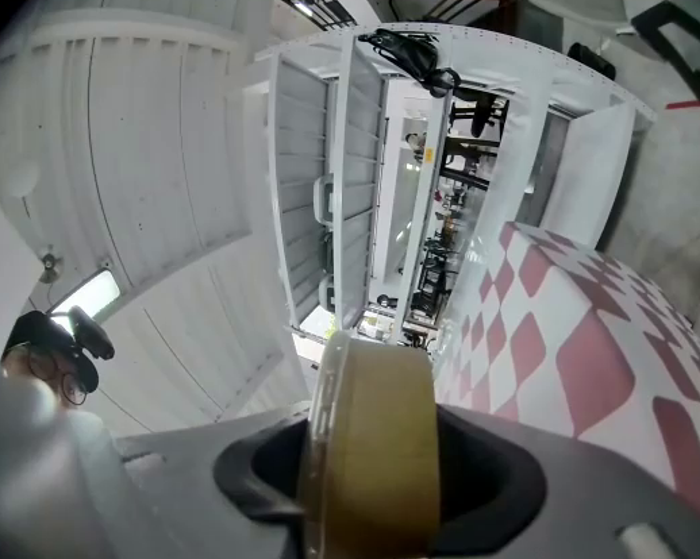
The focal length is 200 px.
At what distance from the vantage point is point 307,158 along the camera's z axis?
1.382m

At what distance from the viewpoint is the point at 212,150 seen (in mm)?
1665

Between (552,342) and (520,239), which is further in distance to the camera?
(520,239)

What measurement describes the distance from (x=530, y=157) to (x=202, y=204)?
2.434 meters

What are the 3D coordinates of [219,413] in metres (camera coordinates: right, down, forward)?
(-1.813, 1.725, 2.192)

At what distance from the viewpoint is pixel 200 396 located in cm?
194.7

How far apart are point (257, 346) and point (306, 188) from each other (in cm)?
237.0

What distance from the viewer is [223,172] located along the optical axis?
1.850m

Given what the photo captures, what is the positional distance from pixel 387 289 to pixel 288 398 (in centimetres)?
496.0

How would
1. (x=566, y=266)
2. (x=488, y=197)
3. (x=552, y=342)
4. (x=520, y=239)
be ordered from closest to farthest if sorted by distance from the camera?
(x=552, y=342), (x=566, y=266), (x=520, y=239), (x=488, y=197)

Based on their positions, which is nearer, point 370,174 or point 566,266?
point 566,266

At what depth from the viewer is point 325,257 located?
1.527m

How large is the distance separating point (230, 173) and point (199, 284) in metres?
1.170

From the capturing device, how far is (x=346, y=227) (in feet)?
4.061

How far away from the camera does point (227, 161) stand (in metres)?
1.846

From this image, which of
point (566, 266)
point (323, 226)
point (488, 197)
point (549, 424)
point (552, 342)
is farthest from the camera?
point (323, 226)

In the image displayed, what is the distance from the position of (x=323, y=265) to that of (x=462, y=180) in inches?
65.47

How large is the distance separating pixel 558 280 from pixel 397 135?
24.686 feet

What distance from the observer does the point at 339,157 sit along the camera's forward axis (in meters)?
0.956

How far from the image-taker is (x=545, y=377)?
141 millimetres

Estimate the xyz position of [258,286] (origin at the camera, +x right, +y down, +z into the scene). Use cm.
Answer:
(-116.1, 7.9, 253.1)

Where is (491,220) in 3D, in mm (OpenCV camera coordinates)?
(768, -347, 959)

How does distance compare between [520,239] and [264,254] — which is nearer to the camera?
[520,239]
